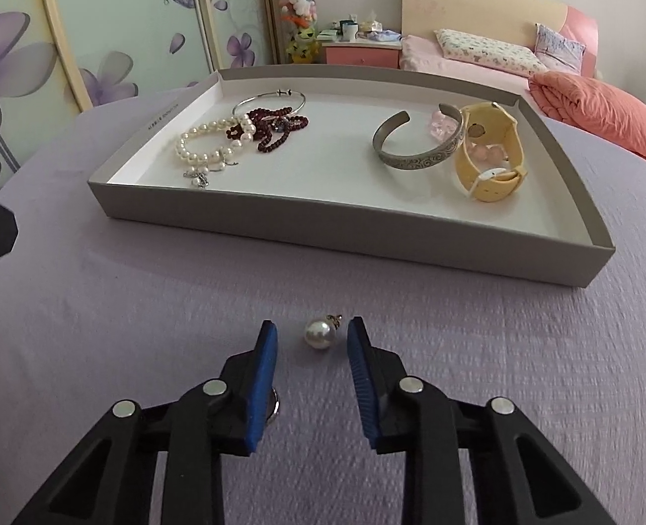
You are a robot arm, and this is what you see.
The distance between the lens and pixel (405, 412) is 72 millimeters.
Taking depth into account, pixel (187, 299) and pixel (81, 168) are 250 millimeters apart.
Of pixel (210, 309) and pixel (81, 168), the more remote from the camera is pixel (81, 168).
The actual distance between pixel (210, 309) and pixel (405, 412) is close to 104 millimeters.
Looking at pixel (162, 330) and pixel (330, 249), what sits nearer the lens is pixel (162, 330).
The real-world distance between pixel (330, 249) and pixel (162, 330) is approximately 96 millimeters.
